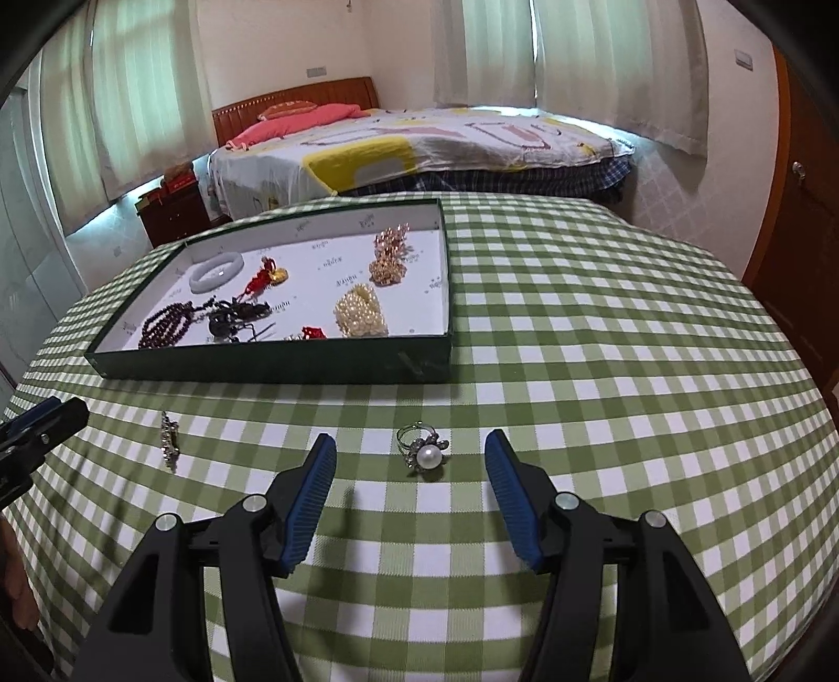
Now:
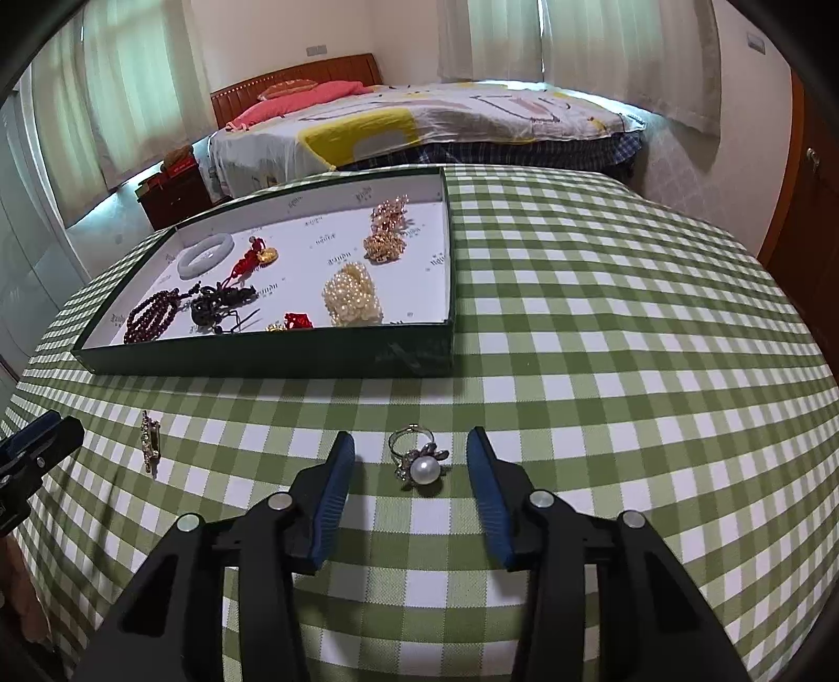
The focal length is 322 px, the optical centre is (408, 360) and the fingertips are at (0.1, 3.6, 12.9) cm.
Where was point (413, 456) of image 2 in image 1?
[419, 445]
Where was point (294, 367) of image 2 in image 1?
[310, 373]
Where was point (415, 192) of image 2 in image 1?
[414, 221]
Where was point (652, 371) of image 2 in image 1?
[625, 377]
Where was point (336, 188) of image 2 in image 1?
[341, 214]
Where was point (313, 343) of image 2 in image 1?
[328, 351]
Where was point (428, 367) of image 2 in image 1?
[429, 374]
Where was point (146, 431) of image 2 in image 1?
[166, 429]
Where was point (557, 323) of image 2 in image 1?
[541, 338]
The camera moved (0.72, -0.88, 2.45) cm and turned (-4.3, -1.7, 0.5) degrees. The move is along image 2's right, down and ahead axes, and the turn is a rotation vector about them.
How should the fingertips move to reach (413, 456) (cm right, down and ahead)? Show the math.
In image 1: (419, 445)
Lens distortion: small
Without the rotation = (419, 445) rotated by (4.3, 1.7, -0.5) degrees = (429, 420)
Parallax in y = 420 - 456 = -36 px
Pixels from centre = 420 - 360 = 60 px
Depth = (focal length * move down - pixels from centre * move ahead) / parallax = (322 * (-0.88) - 60 * 2.45) / (-36) = (-283.36 - 147) / (-36) = -430.36 / (-36) = 12.0 cm
Right of the camera ~ 0.2 cm
Down from the camera ~ 3.7 cm
Offset = (right, down, depth) - fingertips = (0.2, 3.7, 12.0) - (0.1, 3.6, 12.9) = (0.1, 0.1, -0.9) cm
Would the fingertips close on that exact spot? yes
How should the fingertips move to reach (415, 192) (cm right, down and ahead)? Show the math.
In image 1: (414, 221)
Lens distortion: too large to triangulate
Depth ~ 27.1 cm
Right of the camera ~ 0.6 cm
Down from the camera ~ -15.7 cm
Offset = (right, down, depth) - fingertips = (0.6, -15.7, 27.1) - (0.1, 3.6, 12.9) = (0.5, -19.3, 14.2) cm
Would the fingertips close on that exact spot? no
